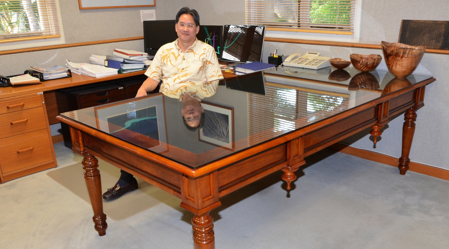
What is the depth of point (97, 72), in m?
3.273
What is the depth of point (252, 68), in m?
2.910
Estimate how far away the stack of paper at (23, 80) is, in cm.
296.5
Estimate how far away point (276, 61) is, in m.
3.072
